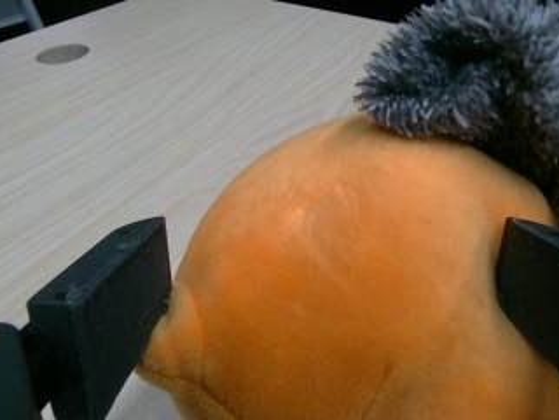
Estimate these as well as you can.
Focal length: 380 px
1. From the camera, how far is the grey cloth seen at column 524, row 97?
(1) 0.093 m
(2) 0.204 m
(1)
2. At what distance from the camera does the orange plush seen at column 348, row 289 appear?
(1) 0.082 m
(2) 0.133 m
(3) 0.050 m
(1)
3. What depth would a depth sensor at the camera report for the surface at column 109, row 261?
(1) 0.034 m
(2) 0.016 m
(3) 0.074 m
(3)
4. how far away is the grey cloth seen at column 524, row 97 from the orange plush seen at column 348, row 289
(1) 0.067 m
(2) 0.124 m
(1)
5. Which is nearest the camera out of the surface at column 519, row 112 and the surface at column 74, row 315?
(1) the surface at column 74, row 315
(2) the surface at column 519, row 112
(1)
